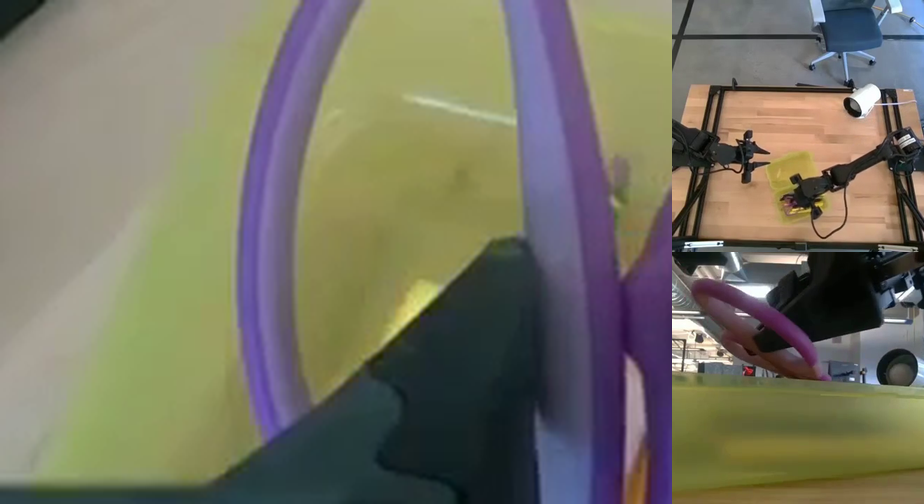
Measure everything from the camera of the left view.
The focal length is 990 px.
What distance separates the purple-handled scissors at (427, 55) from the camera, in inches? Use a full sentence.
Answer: The camera is separated from the purple-handled scissors at (427, 55) by 7.3 inches.
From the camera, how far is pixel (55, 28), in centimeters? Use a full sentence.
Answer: Measured from the camera, pixel (55, 28) is 20.4 centimeters away.
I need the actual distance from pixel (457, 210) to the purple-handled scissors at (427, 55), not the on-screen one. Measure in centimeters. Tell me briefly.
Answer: Straight-line distance, pixel (457, 210) to the purple-handled scissors at (427, 55): 3.2 centimeters.
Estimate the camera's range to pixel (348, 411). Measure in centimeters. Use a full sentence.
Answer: The depth of pixel (348, 411) is 7.1 centimeters.
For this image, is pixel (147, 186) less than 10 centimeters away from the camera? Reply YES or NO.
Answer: NO
